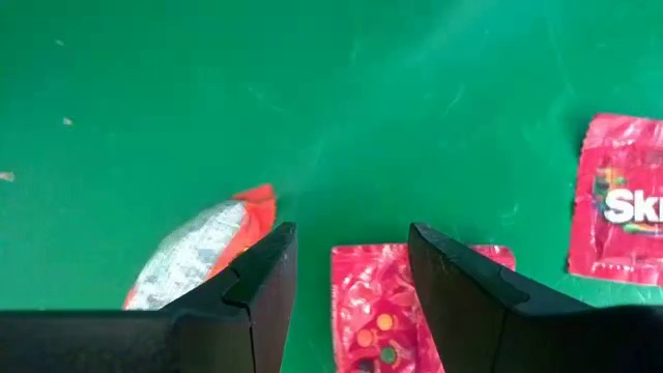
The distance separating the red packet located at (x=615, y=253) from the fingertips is 0.12 m.
